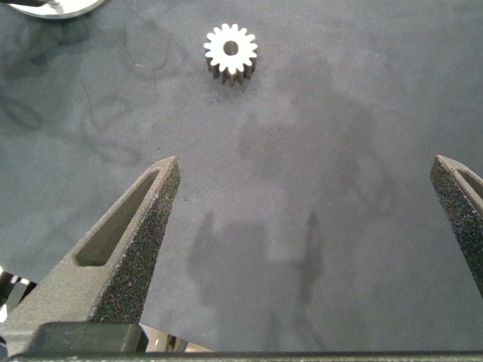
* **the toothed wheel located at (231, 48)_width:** 4.7 cm.
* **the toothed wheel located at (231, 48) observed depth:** 32.1 cm.
